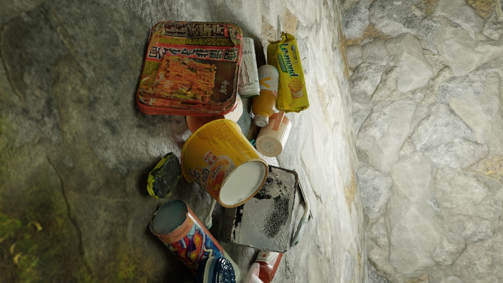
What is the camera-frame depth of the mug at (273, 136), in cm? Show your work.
Edges: (283, 112), (263, 155)
Actual size across the line of sight ≈ 13.3 cm
Size in the image = sqrt((283 - 263)^2 + (155 - 112)^2) = 47 px
Focal length ≈ 360 px
Distance from the camera = focal length * actual size / size in the image = 360 * 13.3 / 47 = 101.9 cm
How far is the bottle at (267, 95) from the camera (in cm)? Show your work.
Edges: (270, 65), (259, 127)
Actual size across the line of sight ≈ 17.6 cm
Size in the image = sqrt((270 - 259)^2 + (127 - 65)^2) = 63 px
Distance from the camera = focal length * actual size / size in the image = 360 * 17.6 / 63 = 100.6 cm
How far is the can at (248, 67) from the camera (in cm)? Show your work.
Edges: (249, 37), (248, 97)
Actual size across the line of sight ≈ 15.4 cm
Size in the image = sqrt((249 - 248)^2 + (97 - 37)^2) = 60 px
Distance from the camera = focal length * actual size / size in the image = 360 * 15.4 / 60 = 92.4 cm
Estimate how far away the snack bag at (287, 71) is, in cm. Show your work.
Edges: (282, 32), (297, 112)
Actual size across the line of sight ≈ 25.0 cm
Size in the image = sqrt((297 - 282)^2 + (112 - 32)^2) = 81 px
Distance from the camera = focal length * actual size / size in the image = 360 * 25.0 / 81 = 111.1 cm
